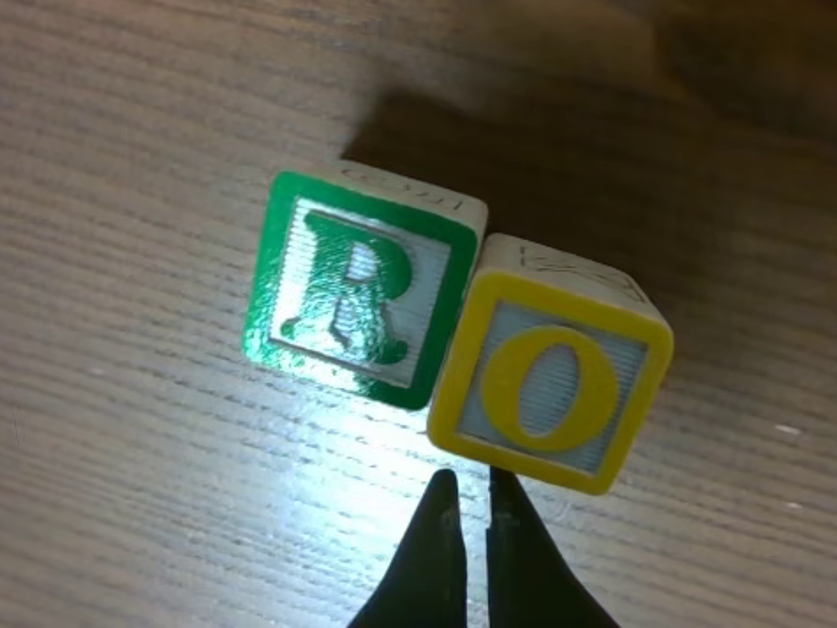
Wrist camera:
Tell me the horizontal and vertical moves to align the end effector with the yellow-faced cube at pixel 559,355. Answer: 14 millimeters right, then 32 millimeters up.
What depth does the camera see the yellow-faced cube at pixel 559,355 at? Answer: 80 millimeters.
